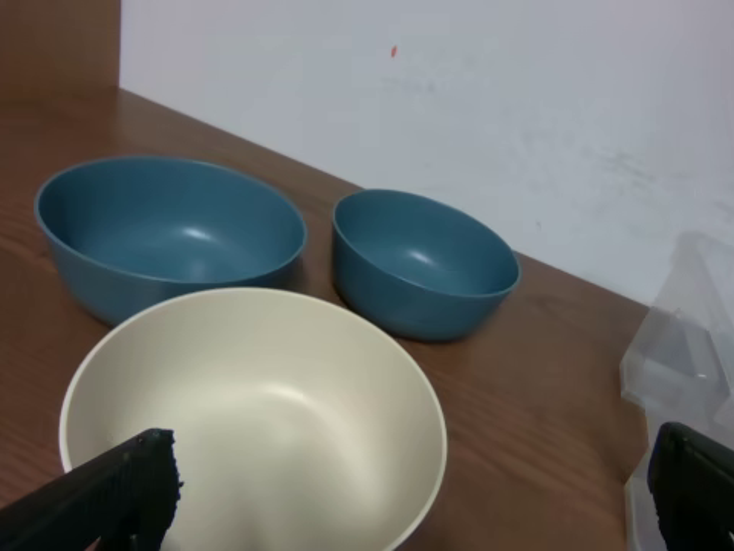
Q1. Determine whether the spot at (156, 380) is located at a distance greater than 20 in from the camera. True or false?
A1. False

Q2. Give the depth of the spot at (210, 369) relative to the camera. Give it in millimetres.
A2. 295 mm

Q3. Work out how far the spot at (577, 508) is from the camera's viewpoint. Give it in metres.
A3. 0.306 m

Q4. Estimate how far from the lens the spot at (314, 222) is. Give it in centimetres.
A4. 53.3 cm

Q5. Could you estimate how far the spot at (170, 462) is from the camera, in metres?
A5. 0.097 m

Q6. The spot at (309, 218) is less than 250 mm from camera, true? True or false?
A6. False

